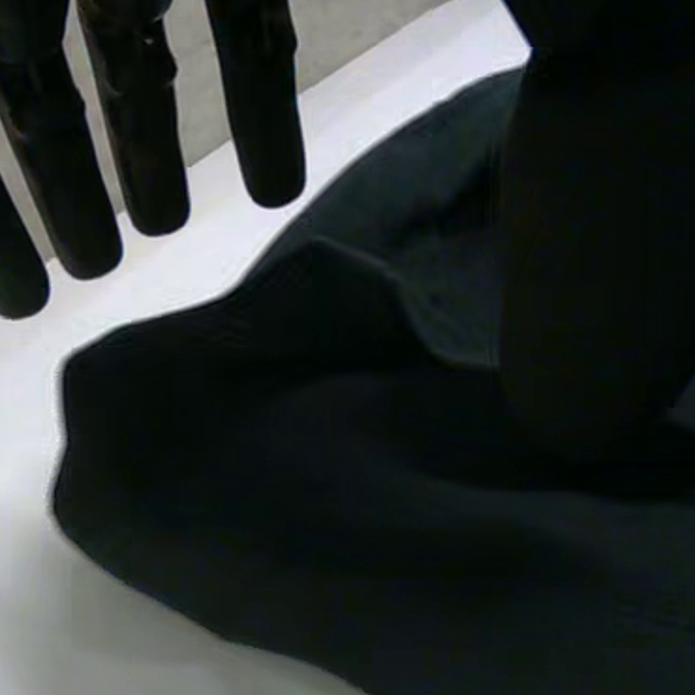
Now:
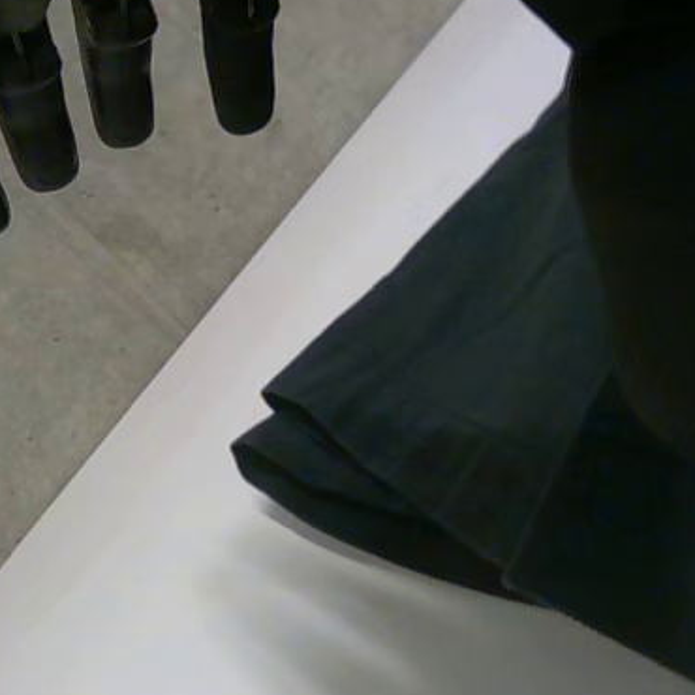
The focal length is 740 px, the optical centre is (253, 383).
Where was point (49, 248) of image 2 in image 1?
out of view
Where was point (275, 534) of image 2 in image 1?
[45, 519]
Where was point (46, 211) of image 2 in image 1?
out of view
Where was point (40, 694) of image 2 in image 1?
out of view
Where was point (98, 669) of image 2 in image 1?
out of view
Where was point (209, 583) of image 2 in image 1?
out of view
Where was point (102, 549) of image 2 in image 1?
out of view
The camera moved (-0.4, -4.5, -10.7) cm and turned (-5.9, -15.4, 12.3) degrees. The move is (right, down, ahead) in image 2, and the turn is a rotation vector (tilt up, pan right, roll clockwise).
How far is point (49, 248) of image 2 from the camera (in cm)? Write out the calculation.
In image 1: out of view, so can't triangulate
Estimated depth ≈ 62.3 cm
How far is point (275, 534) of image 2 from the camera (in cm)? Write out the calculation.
In image 1: (45, 519)
Lens distortion: small
Corrected for the turn = (45, 519) rotated by (5.9, 15.4, -12.3) degrees = (273, 457)
Shift in y = 457 - 534 = -77 px
Pixels from centre = 457 - 383 = 74 px
Depth = (focal length * move down - pixels from centre * move ahead) / shift = (740 * (-4.5) - 74 * (-10.7)) / (-77) = (-3330 - (-791.8)) / (-77) = -2538.2 / (-77) = 33.0 cm
